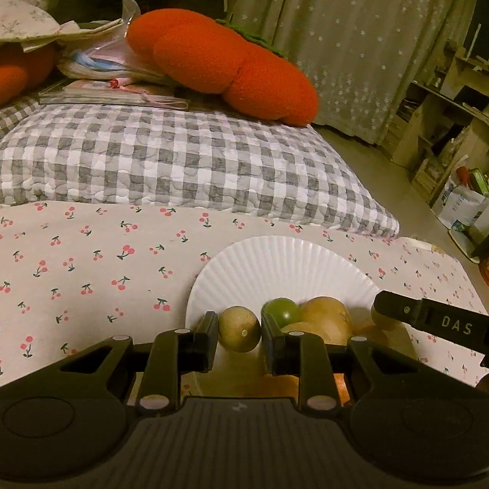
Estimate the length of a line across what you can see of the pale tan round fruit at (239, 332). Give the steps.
Real size ≈ 2.4 cm
Endpoints: (239, 306), (239, 352)
Apparent size = 352 - 306 = 46 px
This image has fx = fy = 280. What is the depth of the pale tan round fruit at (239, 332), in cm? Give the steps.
Depth = focal length · real size / apparent size = 280 · 2.4 / 46 = 14.6 cm
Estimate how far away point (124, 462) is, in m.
0.040
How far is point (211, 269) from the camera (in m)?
0.194
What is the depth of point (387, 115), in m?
1.787
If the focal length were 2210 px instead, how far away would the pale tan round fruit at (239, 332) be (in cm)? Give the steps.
Depth = focal length · real size / apparent size = 2210 · 2.4 / 46 = 115.3 cm
